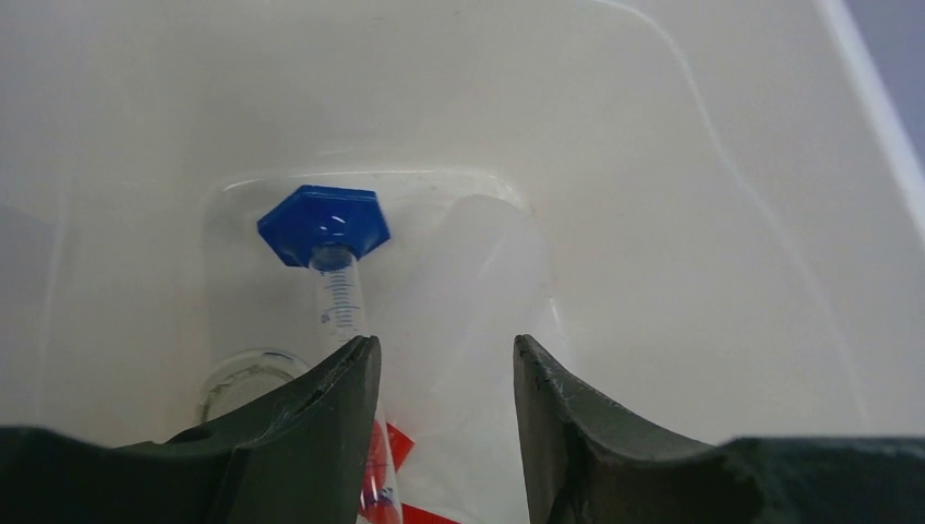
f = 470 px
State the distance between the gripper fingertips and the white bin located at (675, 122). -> 139mm
